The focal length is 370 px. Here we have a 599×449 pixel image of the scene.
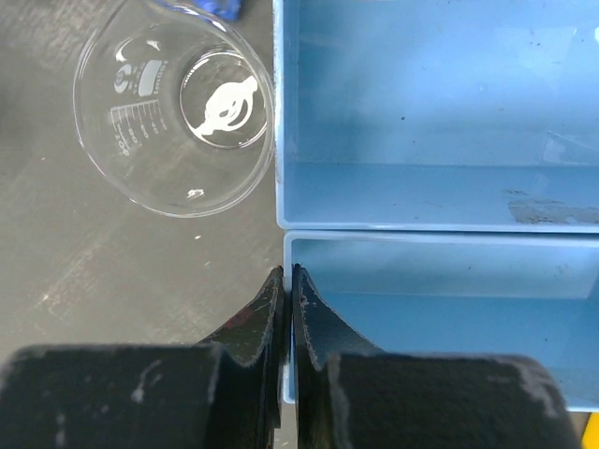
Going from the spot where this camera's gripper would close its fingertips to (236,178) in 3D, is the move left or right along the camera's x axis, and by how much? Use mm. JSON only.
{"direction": "left", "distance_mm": 27}

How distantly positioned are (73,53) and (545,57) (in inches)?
7.90

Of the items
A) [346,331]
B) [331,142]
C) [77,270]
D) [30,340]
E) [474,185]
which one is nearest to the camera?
[346,331]

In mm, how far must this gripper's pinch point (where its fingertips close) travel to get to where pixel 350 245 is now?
44

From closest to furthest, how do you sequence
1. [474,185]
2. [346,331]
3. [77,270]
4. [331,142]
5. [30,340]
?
1. [346,331]
2. [474,185]
3. [331,142]
4. [77,270]
5. [30,340]

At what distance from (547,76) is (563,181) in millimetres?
46

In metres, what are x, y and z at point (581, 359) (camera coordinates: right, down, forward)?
(0.122, 0.057, 0.156)

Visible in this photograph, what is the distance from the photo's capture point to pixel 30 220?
0.190 m

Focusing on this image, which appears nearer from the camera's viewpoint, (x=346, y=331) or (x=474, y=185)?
(x=346, y=331)

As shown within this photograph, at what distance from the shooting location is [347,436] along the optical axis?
30 mm

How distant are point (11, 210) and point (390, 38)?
0.203 meters

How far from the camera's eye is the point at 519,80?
0.154 metres

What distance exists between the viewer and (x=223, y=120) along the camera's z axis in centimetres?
16.8

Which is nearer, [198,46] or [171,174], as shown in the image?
[198,46]

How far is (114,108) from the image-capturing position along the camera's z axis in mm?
167

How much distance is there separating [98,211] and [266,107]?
10.2 cm

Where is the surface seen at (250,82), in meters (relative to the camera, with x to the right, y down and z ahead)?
(-0.022, -0.064, 0.161)

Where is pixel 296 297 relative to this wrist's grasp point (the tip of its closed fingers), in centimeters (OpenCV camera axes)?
(0.3, 0.1, -3.9)

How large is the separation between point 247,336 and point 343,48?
0.125 m

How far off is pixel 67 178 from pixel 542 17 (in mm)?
223

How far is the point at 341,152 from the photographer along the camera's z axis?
168 mm

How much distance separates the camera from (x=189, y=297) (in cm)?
20.7

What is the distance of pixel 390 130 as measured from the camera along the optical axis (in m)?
0.163

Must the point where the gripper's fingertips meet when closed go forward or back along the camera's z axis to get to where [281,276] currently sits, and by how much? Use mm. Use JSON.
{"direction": "back", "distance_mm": 18}

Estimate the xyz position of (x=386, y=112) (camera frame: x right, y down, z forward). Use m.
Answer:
(0.038, -0.051, 0.161)

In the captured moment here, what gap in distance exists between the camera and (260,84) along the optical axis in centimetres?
16.1

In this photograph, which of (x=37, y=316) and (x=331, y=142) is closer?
(x=331, y=142)
